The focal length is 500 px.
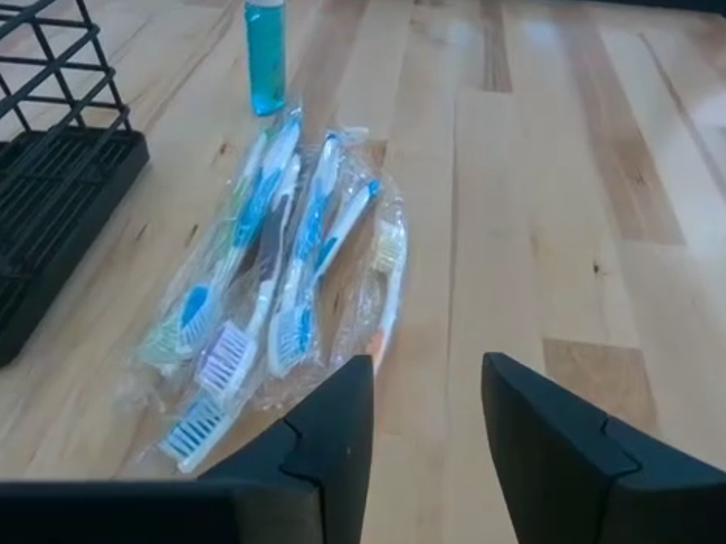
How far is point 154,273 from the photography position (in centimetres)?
25.1

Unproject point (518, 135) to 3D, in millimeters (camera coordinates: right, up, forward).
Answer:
(107, 94, 340)

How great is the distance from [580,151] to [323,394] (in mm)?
307

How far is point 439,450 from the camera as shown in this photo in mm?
193

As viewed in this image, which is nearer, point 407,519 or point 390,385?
point 407,519

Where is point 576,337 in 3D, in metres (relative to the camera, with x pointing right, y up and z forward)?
(0.100, -0.030, 0.229)

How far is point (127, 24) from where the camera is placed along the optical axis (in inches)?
17.37

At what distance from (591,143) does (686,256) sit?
109mm

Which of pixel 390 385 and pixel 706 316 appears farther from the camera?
pixel 706 316

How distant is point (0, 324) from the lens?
0.210 meters

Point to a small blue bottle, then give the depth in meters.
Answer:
(264, 55), 0.320 meters

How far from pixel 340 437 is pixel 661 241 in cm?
27.0

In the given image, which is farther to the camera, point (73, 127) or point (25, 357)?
point (73, 127)

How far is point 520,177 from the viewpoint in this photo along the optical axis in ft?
1.012

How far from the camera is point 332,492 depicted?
61mm

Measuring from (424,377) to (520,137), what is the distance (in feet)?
0.665

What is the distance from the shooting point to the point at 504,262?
260 millimetres

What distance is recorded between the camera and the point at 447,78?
0.392 metres
